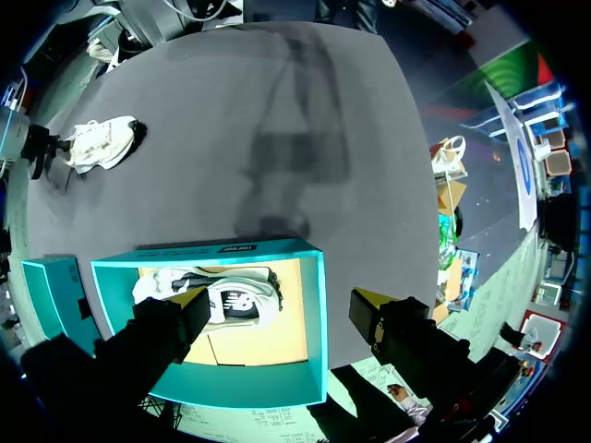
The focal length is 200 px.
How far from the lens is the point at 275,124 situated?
0.358 metres

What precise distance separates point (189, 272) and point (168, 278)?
4.2cm

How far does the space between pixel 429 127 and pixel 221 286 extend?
6.063 feet

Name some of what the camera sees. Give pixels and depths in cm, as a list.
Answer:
- teal shoebox [317,324]: 25.8 cm

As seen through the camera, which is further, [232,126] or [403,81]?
[403,81]

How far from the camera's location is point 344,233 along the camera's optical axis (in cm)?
37.7

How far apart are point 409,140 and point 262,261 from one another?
1.477 ft

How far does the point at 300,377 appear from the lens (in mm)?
311

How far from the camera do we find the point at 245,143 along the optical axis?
1.158ft

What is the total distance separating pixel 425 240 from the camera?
1.322 feet

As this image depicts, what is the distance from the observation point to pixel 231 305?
29.8 cm

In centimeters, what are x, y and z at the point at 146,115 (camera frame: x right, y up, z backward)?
(-34.1, 25.2, -32.4)

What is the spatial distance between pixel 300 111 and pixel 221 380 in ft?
1.970

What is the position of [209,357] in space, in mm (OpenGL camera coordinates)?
(-183, -314, -340)

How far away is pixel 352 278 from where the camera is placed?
0.381m

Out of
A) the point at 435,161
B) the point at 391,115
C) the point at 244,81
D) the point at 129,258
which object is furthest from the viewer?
the point at 435,161

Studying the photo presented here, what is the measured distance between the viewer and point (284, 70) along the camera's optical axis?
1.167ft

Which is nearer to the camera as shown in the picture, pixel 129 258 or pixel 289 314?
pixel 129 258
